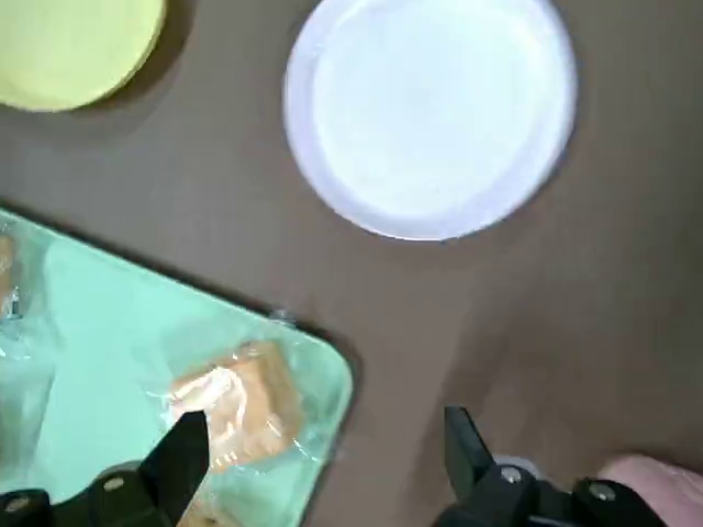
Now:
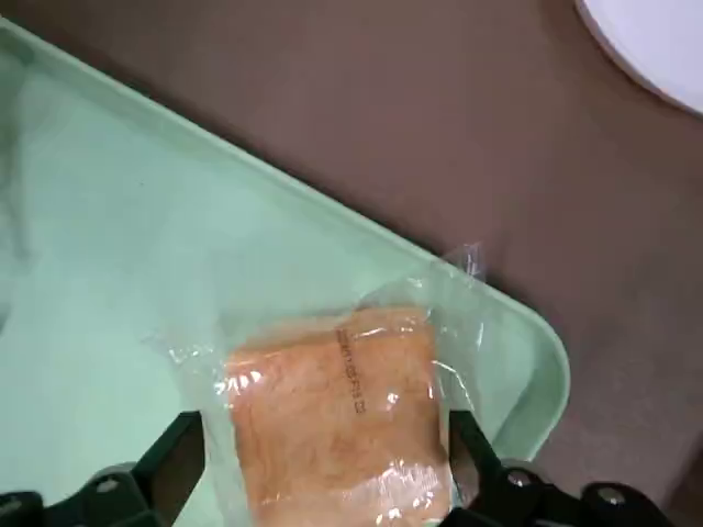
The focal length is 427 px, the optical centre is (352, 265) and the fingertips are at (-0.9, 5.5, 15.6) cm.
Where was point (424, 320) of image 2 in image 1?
[269, 348]
